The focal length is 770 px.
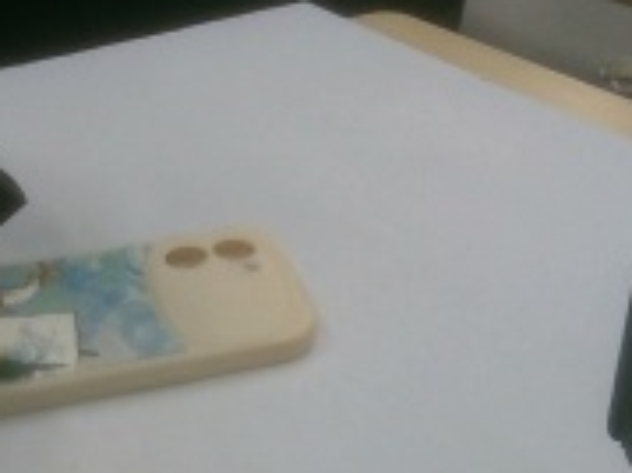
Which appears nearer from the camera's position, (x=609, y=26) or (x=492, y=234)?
(x=492, y=234)

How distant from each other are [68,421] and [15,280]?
7.7 centimetres

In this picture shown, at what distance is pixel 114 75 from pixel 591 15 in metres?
2.293

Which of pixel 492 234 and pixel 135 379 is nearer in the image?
pixel 135 379

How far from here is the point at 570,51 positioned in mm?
2361

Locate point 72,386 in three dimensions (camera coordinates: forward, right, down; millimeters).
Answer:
(259, -85, 52)

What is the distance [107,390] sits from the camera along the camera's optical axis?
10.42 inches

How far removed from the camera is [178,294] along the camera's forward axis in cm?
30.3

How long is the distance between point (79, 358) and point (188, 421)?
46 millimetres

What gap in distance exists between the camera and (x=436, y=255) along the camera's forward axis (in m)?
0.354

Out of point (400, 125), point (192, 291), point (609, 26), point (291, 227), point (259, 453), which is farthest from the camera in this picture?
point (609, 26)

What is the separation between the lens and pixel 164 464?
24.3 cm

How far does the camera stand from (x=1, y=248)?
335 millimetres

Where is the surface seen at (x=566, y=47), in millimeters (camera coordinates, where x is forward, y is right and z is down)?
(2396, 735, -561)

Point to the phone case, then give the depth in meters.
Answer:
(185,298), 0.302 meters

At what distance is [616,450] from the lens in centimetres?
26.3

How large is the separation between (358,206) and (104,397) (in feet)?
0.555

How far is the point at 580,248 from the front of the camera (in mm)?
365
